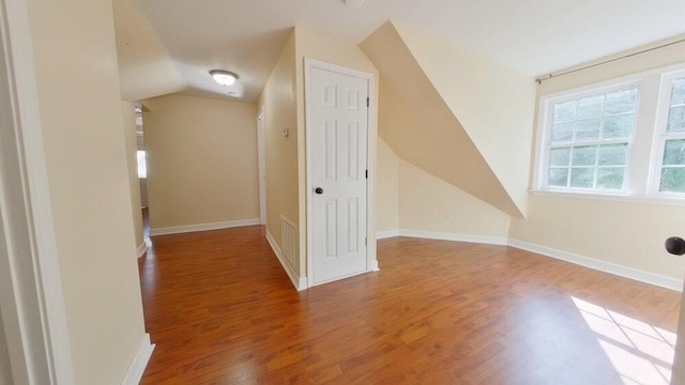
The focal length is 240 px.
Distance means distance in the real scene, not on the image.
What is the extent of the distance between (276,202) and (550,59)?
3604 mm

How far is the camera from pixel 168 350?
1533 mm

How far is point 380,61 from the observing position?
2.46 m

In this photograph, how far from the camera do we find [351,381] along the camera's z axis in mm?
1318

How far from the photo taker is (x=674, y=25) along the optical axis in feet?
6.64

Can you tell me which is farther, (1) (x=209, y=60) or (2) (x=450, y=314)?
(1) (x=209, y=60)

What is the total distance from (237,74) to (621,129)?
4.50m

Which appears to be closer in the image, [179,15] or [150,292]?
[179,15]

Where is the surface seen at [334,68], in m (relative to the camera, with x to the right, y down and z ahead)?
(-0.08, -1.18, 2.27)

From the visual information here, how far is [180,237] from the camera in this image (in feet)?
12.9

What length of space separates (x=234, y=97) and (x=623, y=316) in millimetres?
5410

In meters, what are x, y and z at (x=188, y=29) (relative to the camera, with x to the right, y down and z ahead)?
(-1.34, -1.42, 2.07)

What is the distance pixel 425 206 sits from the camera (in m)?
4.02

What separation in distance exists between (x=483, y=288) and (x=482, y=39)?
2.39 meters

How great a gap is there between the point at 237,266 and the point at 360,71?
2.59 metres

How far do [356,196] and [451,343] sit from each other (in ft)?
4.85

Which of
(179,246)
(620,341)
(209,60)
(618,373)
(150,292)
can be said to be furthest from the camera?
(179,246)

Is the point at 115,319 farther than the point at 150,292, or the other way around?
the point at 150,292

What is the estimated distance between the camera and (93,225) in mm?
1040

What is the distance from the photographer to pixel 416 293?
2232 mm

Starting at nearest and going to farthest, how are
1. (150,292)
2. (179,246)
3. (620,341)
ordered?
(620,341) < (150,292) < (179,246)

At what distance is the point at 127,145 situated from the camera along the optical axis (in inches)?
116

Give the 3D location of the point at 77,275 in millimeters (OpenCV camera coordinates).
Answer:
(-1014, 318, 910)
